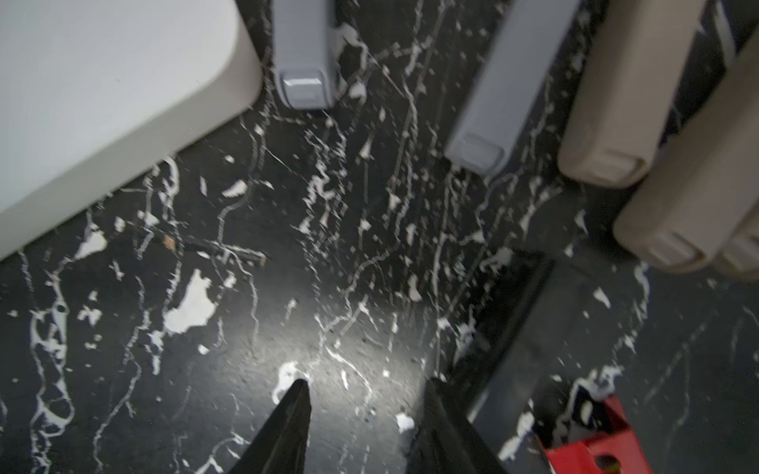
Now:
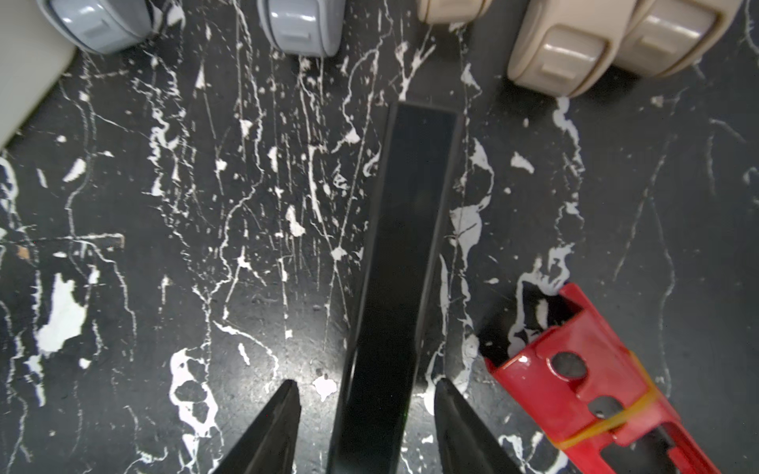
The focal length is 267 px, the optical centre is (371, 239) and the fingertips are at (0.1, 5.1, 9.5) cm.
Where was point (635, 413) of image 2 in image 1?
out of view
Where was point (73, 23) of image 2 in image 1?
[292, 87]
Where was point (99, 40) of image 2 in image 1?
[303, 104]
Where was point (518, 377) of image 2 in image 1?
[568, 461]
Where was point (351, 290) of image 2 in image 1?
[446, 355]
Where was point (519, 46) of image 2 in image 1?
[630, 218]
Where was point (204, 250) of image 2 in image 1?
[332, 288]
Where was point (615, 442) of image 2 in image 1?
out of view
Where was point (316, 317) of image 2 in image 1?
[412, 367]
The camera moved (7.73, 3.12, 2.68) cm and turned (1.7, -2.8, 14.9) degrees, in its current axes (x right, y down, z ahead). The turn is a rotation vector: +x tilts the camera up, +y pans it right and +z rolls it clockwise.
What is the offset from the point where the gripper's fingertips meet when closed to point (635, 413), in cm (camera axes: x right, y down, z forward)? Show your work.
Same point in image 1: out of view, so can't triangulate
Estimated depth ≈ 9.5 cm
Right of the camera ≈ 9.5 cm
Down from the camera ≈ 5.8 cm
From the fingertips = (right, down, depth) − fingertips = (9.5, 5.8, 9.5) − (0.1, 5.1, 9.5) = (9.4, 0.7, 0.0) cm
Between the fingers? no
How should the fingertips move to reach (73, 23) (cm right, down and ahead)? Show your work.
Same point in image 1: (292, 87)
Lens distortion: small
With the camera's turn undone = (292, 87) rotated by (-1.7, 2.8, -14.9) degrees = (273, 122)
Parallax in x = 273 − 73 = 200 px
Pixels from centre = 273 − 371 = -98 px
Depth = (focal length × move right − pixels from centre × move ahead) / parallax = (267 × 7.73 − (-98) × 2.68) / 200 = (2063.91 − (-262.64)) / 200 = 2326.55 / 200 = 11.6 cm
Right of the camera ≈ -13.0 cm
Down from the camera ≈ -8.8 cm
From the fingertips = (right, down, depth) − fingertips = (-13.0, -8.8, 11.6) − (0.1, 5.1, 9.5) = (-13.1, -13.9, 2.1) cm
Between the fingers? no
